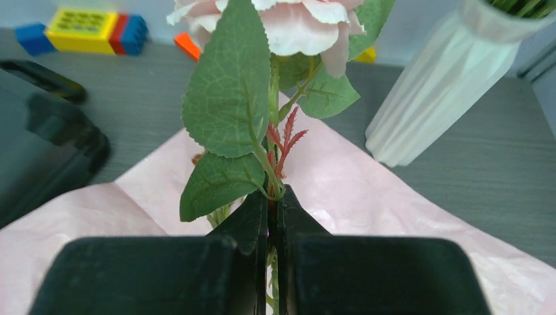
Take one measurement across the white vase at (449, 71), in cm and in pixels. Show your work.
Real span ~ 7.5 cm
Edge pixels: (424, 45), (477, 100)
Span in the image = sqrt((477 - 424)**2 + (100 - 45)**2) = 76 px
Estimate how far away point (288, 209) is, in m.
0.10
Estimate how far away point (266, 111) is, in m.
0.10
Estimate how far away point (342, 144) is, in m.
0.43
